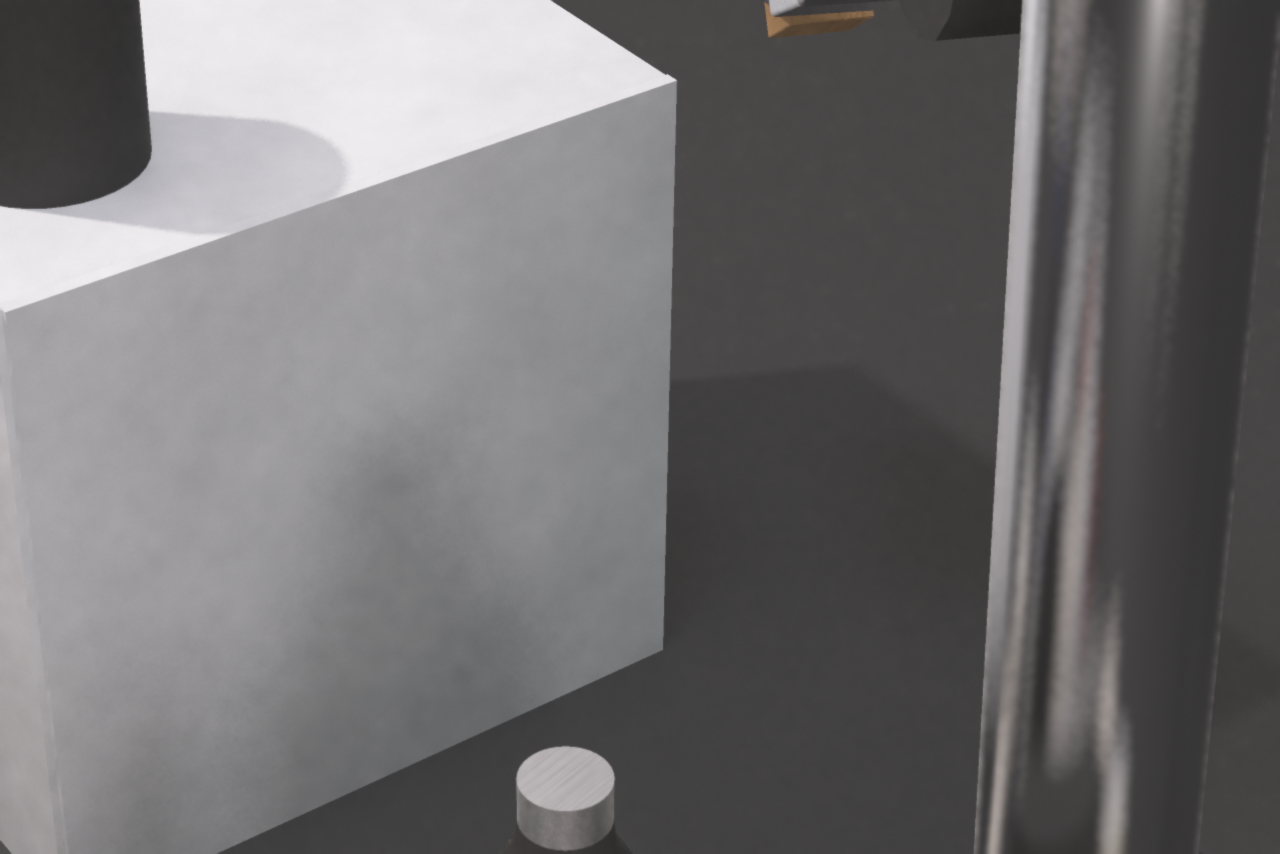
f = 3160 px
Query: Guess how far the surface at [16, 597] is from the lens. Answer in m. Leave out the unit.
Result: 1.27
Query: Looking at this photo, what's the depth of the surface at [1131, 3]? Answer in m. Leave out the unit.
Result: 0.92
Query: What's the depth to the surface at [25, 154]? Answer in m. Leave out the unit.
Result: 1.23
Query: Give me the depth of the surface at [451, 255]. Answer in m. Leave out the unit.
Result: 1.31
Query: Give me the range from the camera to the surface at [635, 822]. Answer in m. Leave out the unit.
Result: 1.42
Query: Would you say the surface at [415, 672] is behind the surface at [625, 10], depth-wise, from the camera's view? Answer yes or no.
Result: no
